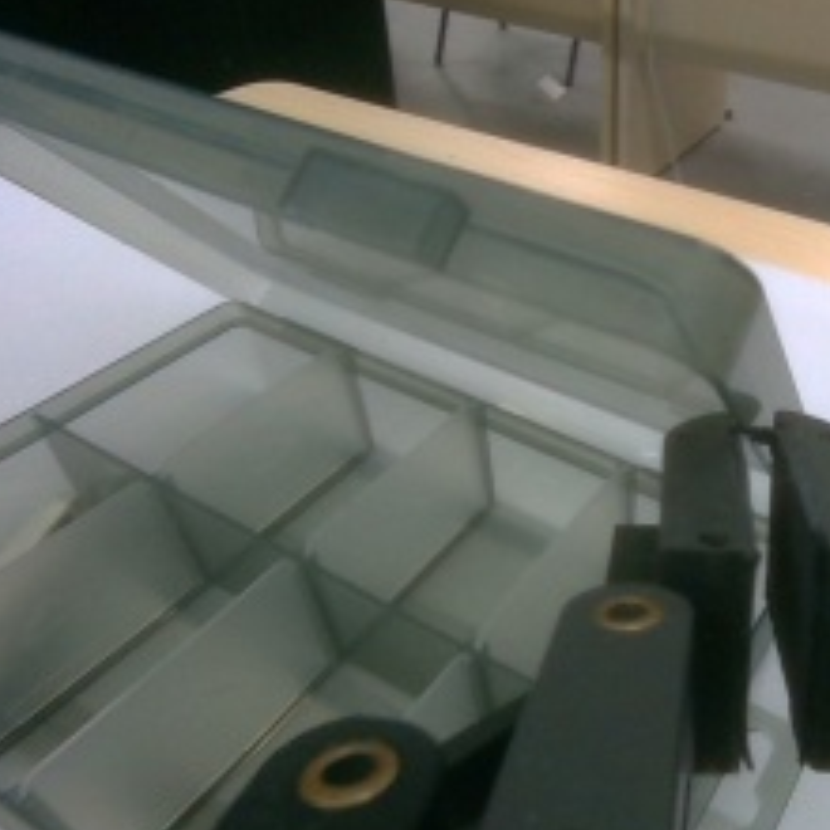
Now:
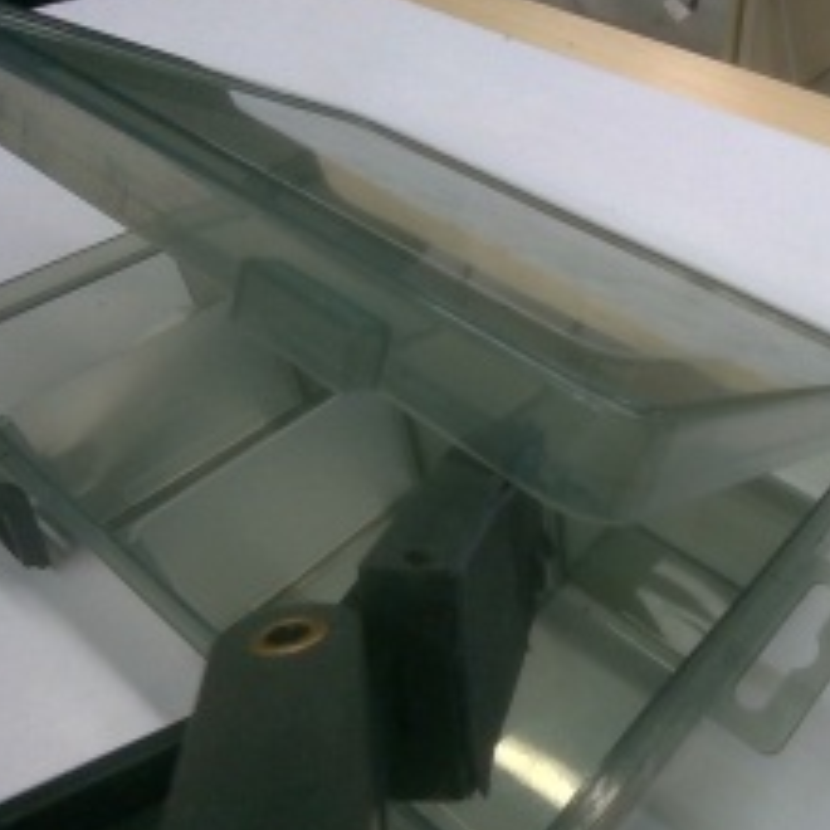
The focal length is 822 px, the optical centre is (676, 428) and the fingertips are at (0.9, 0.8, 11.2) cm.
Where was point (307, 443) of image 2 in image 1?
[242, 622]
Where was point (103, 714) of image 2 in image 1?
out of view
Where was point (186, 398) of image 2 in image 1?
[74, 601]
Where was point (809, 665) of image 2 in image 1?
[750, 823]
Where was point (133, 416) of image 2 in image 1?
[17, 632]
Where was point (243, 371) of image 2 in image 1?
[137, 557]
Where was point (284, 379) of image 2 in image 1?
[182, 558]
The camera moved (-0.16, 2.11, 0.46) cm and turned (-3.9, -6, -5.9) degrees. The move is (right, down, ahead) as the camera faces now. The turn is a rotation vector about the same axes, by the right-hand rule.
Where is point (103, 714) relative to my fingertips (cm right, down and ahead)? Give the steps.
Same point in image 1: out of view, so can't triangulate
Estimated depth: about 17.0 cm
Right of the camera: about -12.0 cm
Down from the camera: about 6.0 cm
From the fingertips = (right, down, depth) - fingertips = (-12.0, 6.0, 17.0) - (0.9, 0.8, 11.2) = (-12.9, 5.2, 5.8) cm
Between the fingers? no
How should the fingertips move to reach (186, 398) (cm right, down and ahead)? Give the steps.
Same point in image 1: (74, 601)
Lens distortion: small
Corrected for the turn = (74, 601) rotated by (3.9, 6, 5.9) degrees = (191, 480)
Disparity in y = 480 - 398 = 82 px
Pixels from centre = 480 - 428 = 52 px
Depth = (focal length * move down - pixels from centre * move ahead) / disparity = (822 * 2.11 - 52 * 0.46) / 82 = (1734.42 - 23.92) / 82 = 1710.5 / 82 = 20.9 cm
Right of the camera = (x - centre x) * depth / focal length = (186 - 676) * 20.9 / 822 = -12.5 cm
Down from the camera = (y - centre y) * depth / focal length = (398 - 428) * 20.9 / 822 = -0.8 cm
From the fingertips = (right, down, depth) - fingertips = (-12.5, -0.8, 20.9) - (0.9, 0.8, 11.2) = (-13.4, -1.6, 9.7) cm
Between the fingers? no
